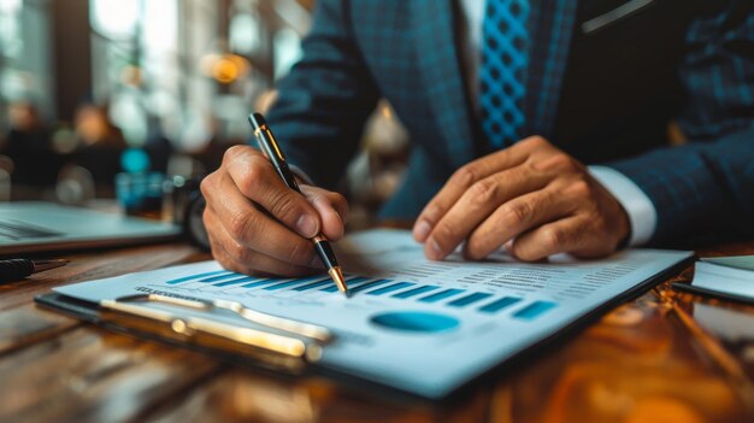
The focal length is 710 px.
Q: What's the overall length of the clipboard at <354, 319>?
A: In real life, the clipboard at <354, 319> is about 32.6 cm long.
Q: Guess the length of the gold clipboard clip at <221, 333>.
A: End to end, the gold clipboard clip at <221, 333> spans about 11.0 cm.
